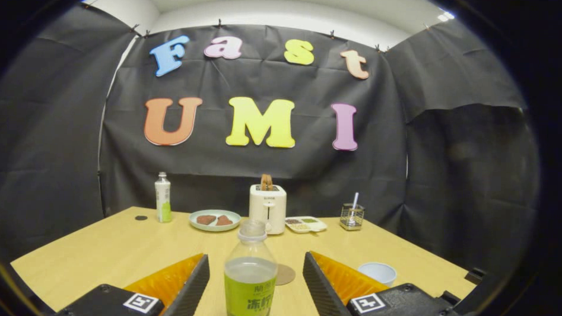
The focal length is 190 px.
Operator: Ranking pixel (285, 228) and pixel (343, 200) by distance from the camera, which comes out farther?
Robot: pixel (343, 200)
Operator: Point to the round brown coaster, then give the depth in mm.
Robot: (285, 274), 343mm
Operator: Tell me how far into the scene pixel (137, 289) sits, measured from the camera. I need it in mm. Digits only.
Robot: 55
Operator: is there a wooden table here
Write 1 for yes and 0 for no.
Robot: 1
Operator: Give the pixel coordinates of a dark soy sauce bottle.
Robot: no dark soy sauce bottle visible
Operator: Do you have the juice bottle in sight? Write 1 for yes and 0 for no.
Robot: 1
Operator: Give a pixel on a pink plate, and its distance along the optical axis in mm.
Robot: not found
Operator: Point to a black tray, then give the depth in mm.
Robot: not in this picture
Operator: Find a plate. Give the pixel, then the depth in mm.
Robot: (214, 221), 661mm
